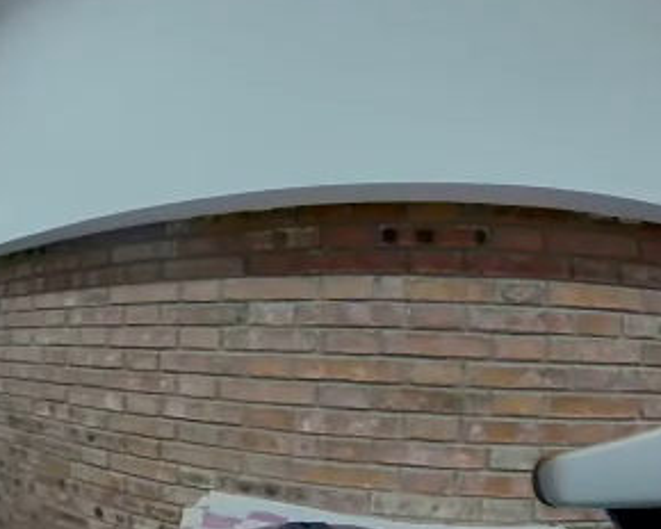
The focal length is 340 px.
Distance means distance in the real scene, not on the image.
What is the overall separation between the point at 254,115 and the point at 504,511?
1.015 m

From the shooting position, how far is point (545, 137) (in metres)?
0.623

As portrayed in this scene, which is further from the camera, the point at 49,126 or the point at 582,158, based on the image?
the point at 49,126

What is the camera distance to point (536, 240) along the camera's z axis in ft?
2.360

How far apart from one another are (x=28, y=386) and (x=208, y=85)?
3.558 ft

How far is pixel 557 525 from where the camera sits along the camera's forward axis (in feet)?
1.809

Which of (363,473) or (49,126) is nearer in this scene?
(363,473)

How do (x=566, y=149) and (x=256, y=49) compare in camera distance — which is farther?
(x=256, y=49)

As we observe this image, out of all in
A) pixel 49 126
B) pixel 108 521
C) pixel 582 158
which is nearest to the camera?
pixel 582 158

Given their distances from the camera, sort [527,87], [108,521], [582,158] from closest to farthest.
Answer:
1. [582,158]
2. [527,87]
3. [108,521]

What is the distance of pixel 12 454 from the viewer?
822 mm

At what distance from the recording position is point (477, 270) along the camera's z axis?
724 mm

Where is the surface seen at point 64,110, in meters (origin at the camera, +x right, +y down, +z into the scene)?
(-0.770, -0.508, 0.875)

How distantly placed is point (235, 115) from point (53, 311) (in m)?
0.816

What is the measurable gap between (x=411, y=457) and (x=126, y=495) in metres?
0.796

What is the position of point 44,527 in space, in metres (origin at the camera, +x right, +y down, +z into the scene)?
(-1.018, 0.869, 0.739)

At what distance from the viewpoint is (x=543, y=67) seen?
65.7 cm

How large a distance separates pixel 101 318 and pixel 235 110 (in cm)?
65.9

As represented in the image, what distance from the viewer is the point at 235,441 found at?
0.715 metres

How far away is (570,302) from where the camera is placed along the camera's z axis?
2.222ft

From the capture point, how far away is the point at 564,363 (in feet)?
2.128

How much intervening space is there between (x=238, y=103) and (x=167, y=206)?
0.895ft

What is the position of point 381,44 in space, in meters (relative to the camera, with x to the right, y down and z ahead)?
(0.113, -0.477, 0.722)
